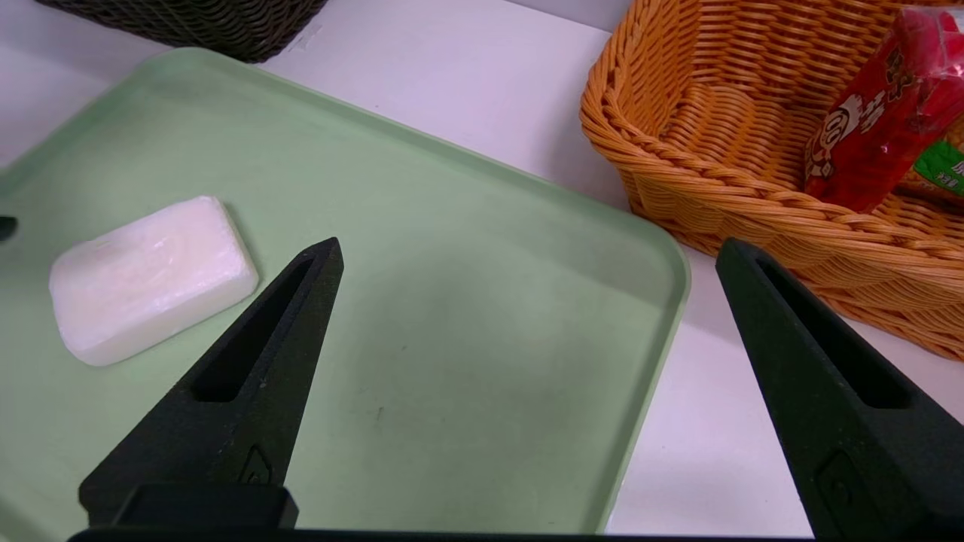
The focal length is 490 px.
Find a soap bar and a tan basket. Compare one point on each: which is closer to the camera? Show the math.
Soap bar: pixel (141, 281), depth ≈ 23.0 cm
Tan basket: pixel (721, 74), depth ≈ 31.8 cm
Comparison: 23.0 < 31.8
Closer to the camera: soap bar
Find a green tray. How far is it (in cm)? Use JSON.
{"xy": [517, 287], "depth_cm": 26.1}
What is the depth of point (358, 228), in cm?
28.0
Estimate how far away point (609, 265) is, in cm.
26.7
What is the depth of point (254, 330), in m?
0.09
